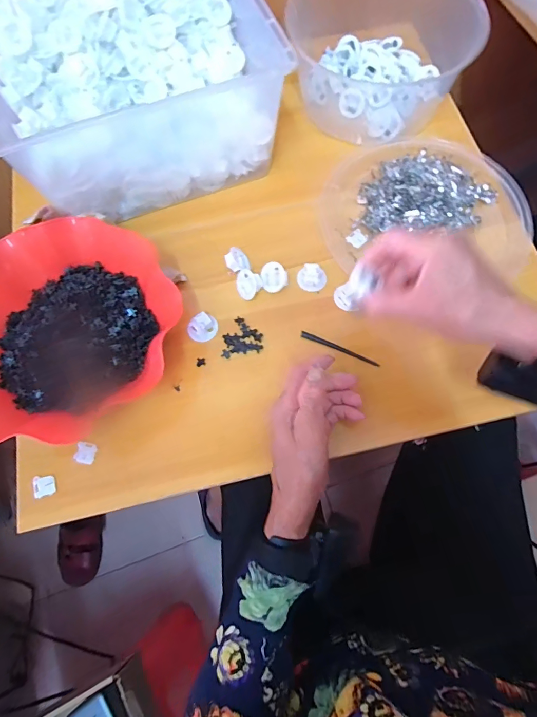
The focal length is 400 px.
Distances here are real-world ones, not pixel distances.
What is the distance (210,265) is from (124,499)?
0.270 meters

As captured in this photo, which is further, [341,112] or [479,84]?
[479,84]

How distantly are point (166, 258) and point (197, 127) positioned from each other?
6.06 inches

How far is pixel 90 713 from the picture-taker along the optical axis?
43.3 centimetres

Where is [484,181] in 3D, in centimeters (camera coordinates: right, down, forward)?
(26.2, -21.6, 47.6)

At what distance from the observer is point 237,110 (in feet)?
1.499

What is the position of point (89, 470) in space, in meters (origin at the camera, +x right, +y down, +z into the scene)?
(-0.177, 0.110, 0.393)

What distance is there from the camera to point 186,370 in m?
0.414

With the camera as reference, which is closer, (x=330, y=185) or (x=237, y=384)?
(x=237, y=384)

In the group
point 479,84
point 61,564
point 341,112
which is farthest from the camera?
point 479,84

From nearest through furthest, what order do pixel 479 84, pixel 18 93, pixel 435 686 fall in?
pixel 435 686 → pixel 18 93 → pixel 479 84

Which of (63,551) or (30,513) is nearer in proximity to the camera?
(30,513)

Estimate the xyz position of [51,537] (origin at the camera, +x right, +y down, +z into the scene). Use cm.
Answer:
(-39.3, 32.4, 72.3)

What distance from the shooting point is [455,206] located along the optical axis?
1.487 ft

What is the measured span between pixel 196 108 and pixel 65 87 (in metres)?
0.140

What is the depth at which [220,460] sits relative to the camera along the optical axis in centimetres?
43.2

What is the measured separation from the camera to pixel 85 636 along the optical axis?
0.696m

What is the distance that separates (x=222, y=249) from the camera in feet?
1.523

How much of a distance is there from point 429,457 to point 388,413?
0.087m

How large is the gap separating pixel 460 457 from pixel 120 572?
0.665 meters

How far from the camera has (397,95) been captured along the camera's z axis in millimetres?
496

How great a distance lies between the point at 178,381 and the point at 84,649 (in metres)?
0.596

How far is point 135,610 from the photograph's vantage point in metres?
0.759
